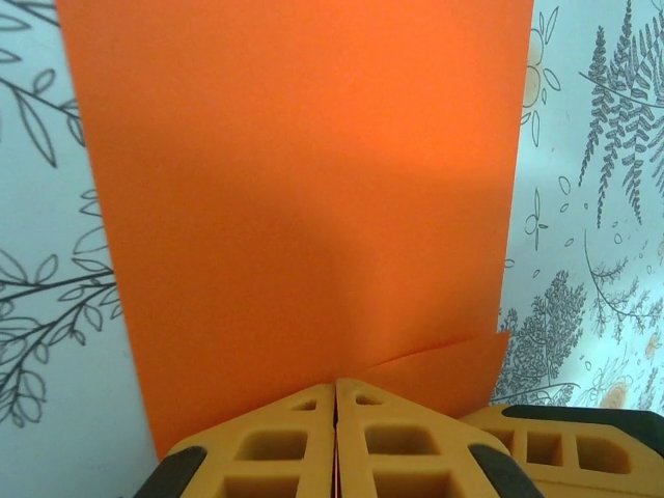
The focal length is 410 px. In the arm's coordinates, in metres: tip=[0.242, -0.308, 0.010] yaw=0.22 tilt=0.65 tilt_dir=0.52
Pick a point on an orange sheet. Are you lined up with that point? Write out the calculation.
Orange sheet: pixel (303, 158)
Going straight down, the gripper lands at: (331, 397)
Gap right in the picture ≈ -0.006 m
Gap up in the picture ≈ 0.055 m
Picture right, in the arm's axes = (cos(yaw), sin(yaw)) = (cos(0.22), sin(0.22)) = (0.976, 0.218)
Picture up, in the arm's axes = (-sin(yaw), cos(yaw)) = (-0.218, 0.976)
Move = gap right × picture right + gap up × picture up = -0.006 × (0.976, 0.218) + 0.055 × (-0.218, 0.976) = (-0.018, 0.052) m
New position = tip + move = (0.242, -0.308) + (-0.018, 0.052) = (0.224, -0.256) m
Length of the move = √((-0.018)² + 0.052²) = 0.055 m
Lined up (within 0.02 m)? 0.055 ≥ 0.02, so no
